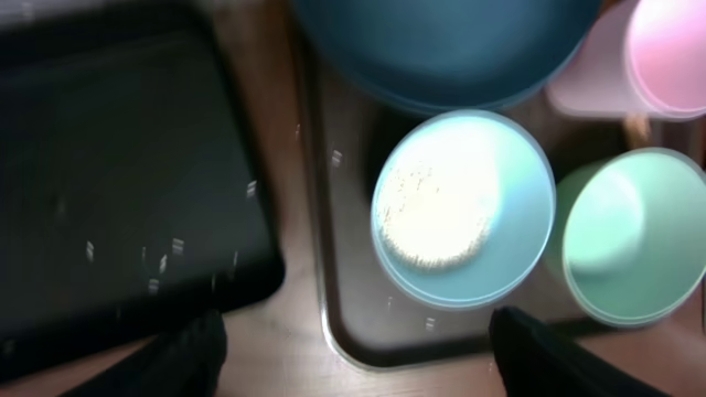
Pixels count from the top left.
Judging from the image, how far is the surface at <316, 254> from the surface at <257, 115>?
4.1 inches.
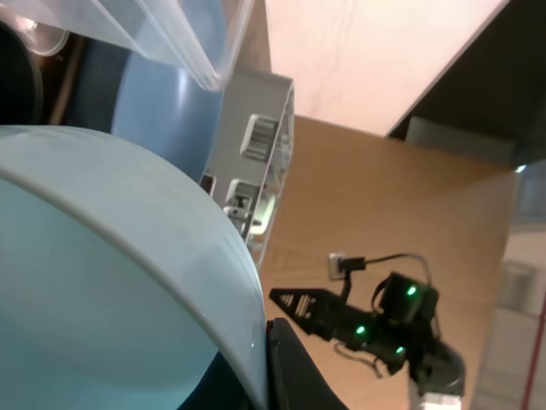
Judging from the image, how far is the surface at <543, 310> from the surface at <240, 100>?
126.0 inches.
